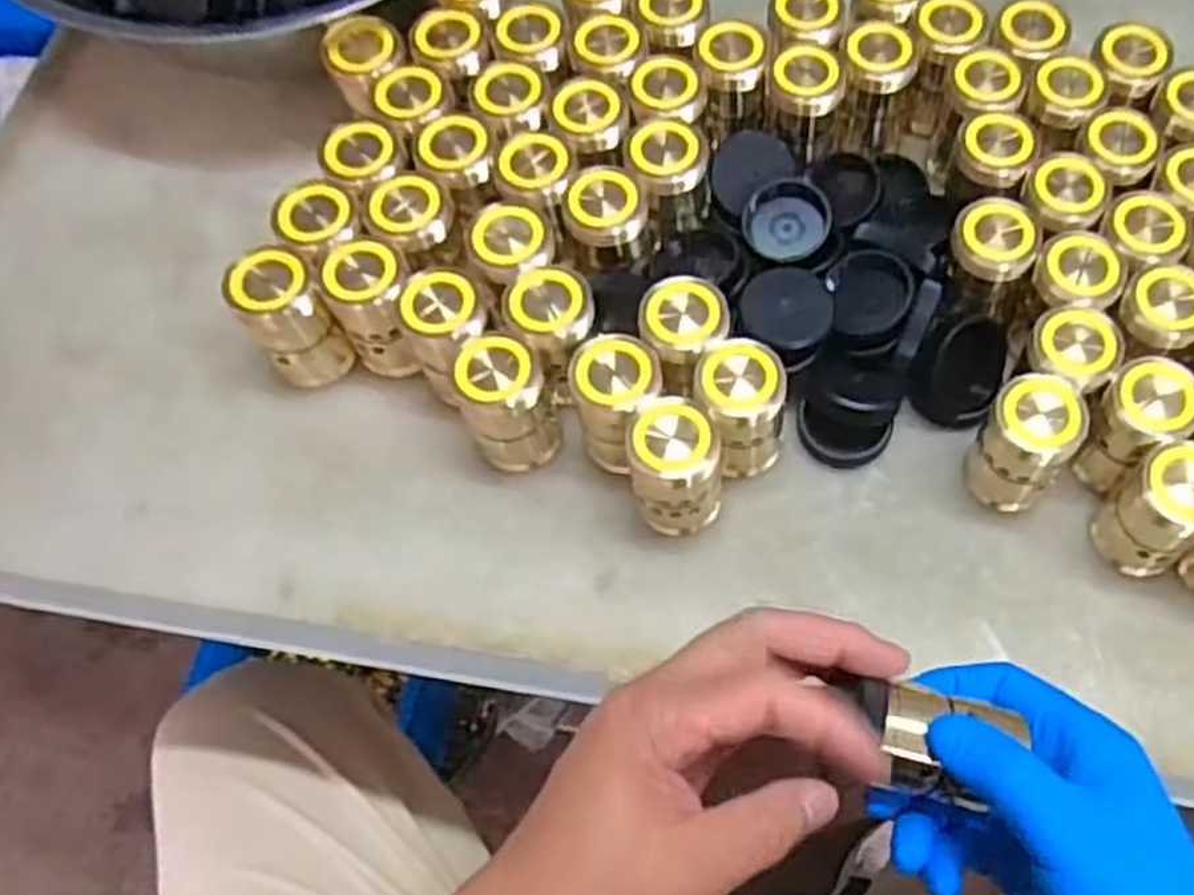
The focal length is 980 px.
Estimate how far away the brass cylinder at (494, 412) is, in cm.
43.2
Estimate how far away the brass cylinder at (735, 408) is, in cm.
43.6
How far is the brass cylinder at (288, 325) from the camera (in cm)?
44.6
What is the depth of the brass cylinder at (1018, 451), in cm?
42.9
